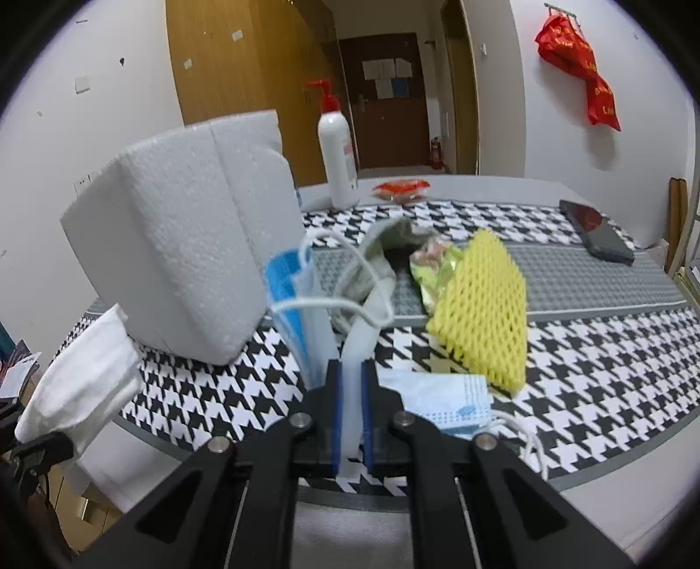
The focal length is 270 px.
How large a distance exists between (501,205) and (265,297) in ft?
1.138

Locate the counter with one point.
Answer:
(591, 363)

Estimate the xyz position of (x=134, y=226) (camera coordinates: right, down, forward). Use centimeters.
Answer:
(-11.8, -3.9, 10.7)

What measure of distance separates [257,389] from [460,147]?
2902 mm

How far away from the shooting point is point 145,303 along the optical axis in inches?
6.07

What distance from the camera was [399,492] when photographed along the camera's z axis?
10.5 centimetres

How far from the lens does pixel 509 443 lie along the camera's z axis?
0.110m

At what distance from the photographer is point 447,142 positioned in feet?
8.985

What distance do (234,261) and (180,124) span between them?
1693mm

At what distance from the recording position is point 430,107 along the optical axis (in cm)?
286.6

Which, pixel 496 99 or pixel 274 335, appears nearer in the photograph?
pixel 274 335

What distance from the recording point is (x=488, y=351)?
0.133 metres

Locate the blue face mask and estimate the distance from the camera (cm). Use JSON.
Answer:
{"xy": [302, 314], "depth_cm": 9.2}

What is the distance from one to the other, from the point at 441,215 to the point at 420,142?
12.077ft

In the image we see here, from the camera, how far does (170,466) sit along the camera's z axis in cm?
12.1

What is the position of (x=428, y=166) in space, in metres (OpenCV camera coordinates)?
(1.098, -1.859, 3.368)

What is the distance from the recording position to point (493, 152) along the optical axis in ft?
4.552

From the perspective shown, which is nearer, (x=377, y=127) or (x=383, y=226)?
(x=383, y=226)

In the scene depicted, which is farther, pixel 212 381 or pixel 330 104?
pixel 330 104
